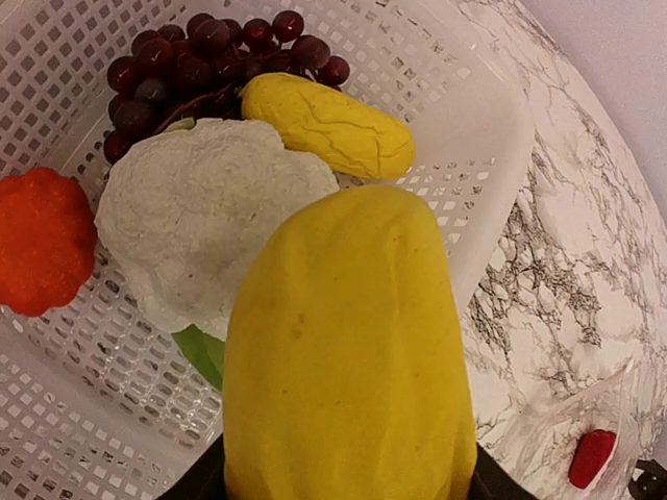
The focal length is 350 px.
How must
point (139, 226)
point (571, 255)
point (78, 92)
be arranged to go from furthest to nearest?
point (571, 255) → point (78, 92) → point (139, 226)

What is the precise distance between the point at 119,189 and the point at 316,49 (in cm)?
13.5

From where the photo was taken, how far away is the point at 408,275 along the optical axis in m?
0.075

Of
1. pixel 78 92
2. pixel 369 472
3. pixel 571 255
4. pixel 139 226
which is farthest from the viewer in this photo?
pixel 571 255

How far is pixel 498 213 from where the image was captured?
0.163 metres

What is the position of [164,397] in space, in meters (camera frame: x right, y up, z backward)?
(-0.115, -0.092, -0.199)

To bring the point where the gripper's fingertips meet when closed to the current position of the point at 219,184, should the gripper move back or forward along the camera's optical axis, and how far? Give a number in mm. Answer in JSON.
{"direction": "forward", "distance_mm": 33}

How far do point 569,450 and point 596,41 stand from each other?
1.837 feet

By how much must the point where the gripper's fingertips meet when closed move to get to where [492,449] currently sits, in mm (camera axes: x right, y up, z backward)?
(157, -146, -211)

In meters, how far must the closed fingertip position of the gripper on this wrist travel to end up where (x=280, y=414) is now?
0.039

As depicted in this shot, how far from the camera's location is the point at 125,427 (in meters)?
0.184

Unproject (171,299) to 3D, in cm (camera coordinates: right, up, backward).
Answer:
(-7.1, -1.8, -13.5)

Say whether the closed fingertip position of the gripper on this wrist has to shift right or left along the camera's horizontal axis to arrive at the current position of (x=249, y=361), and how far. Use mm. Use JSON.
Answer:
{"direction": "left", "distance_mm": 20}

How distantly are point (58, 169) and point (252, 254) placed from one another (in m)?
0.162

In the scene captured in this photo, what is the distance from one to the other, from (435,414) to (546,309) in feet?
1.085

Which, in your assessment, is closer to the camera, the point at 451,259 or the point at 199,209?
the point at 199,209

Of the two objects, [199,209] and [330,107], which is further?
[330,107]

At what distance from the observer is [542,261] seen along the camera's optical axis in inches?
12.76

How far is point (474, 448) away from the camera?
6.6 cm

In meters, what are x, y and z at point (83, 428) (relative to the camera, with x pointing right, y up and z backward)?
(-0.158, -0.106, -0.160)

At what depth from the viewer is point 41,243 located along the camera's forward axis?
0.129 m

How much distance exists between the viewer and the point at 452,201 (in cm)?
18.5

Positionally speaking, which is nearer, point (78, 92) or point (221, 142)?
point (221, 142)

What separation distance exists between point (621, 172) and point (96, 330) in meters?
0.648

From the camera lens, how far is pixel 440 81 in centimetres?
19.0

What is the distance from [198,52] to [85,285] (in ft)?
0.517

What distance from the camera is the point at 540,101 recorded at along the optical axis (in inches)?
13.07
